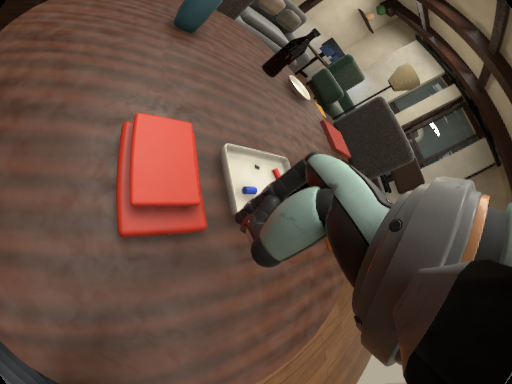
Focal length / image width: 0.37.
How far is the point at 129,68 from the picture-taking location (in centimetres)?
24.4

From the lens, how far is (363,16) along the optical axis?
2304mm

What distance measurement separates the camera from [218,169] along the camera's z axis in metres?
0.315

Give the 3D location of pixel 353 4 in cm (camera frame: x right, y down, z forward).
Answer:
(201.8, -388.1, 215.4)

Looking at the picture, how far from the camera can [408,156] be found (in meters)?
0.861

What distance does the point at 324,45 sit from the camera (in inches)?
104.76

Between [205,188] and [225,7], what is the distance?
1.064m

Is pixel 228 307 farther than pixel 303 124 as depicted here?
No

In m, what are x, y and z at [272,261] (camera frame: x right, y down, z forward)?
(0.008, 0.034, 0.090)

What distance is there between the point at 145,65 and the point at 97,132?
0.188 meters

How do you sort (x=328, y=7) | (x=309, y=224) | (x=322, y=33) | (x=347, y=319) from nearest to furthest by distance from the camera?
(x=309, y=224)
(x=347, y=319)
(x=328, y=7)
(x=322, y=33)

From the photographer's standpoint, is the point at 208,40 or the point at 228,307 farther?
the point at 208,40

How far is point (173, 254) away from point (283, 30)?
3.092m

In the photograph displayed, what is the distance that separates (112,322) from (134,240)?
0.343 feet

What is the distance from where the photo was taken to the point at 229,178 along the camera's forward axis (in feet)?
0.985

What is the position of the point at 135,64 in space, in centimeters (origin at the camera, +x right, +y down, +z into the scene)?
(-23.2, -24.6, 25.5)

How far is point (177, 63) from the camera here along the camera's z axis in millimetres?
332

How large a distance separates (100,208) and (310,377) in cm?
203.0

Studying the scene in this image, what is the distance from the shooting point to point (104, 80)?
0.205 m

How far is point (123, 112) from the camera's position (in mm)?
222

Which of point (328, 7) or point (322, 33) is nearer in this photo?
point (328, 7)

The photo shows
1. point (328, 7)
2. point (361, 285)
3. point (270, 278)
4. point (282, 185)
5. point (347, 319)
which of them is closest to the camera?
point (361, 285)

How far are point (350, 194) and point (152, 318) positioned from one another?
236 millimetres
